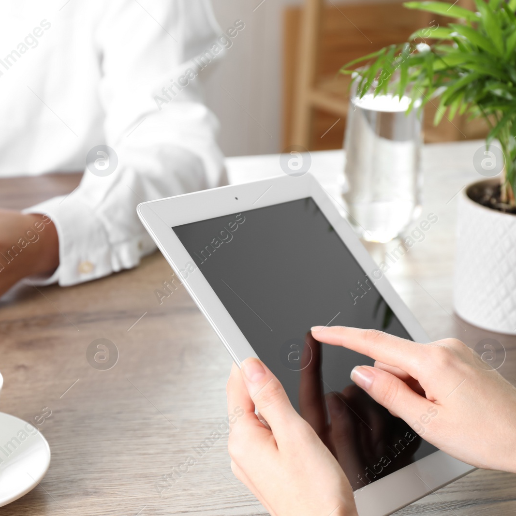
the glass of water near (x=382, y=165) distance from lens	36.3 inches.
true width of the glass of water near (x=382, y=165)	2.6 inches.
